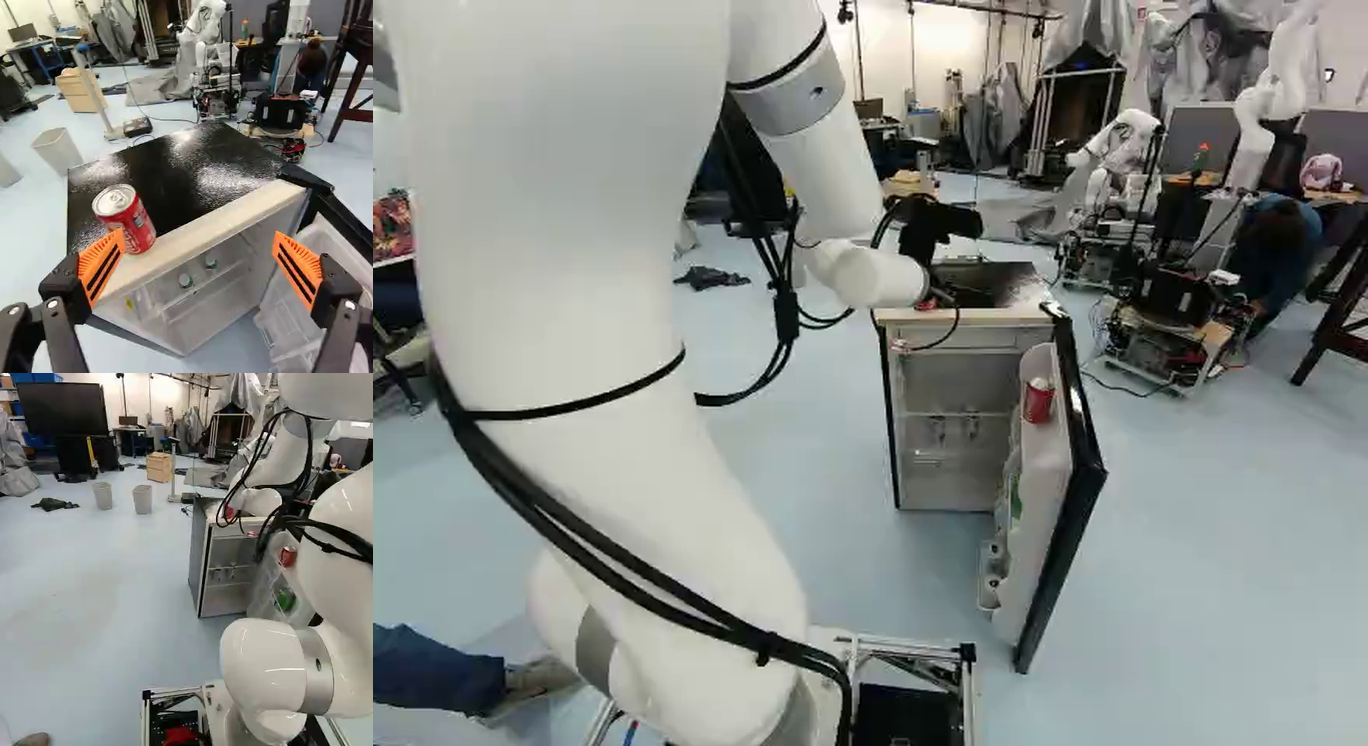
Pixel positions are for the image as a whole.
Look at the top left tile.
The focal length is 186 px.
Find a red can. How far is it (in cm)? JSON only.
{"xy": [129, 217], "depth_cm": 26.1}
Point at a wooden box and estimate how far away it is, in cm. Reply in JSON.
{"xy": [81, 90], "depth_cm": 287.0}
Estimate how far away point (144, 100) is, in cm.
320.1
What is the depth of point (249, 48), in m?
2.323
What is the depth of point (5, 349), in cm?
7.9
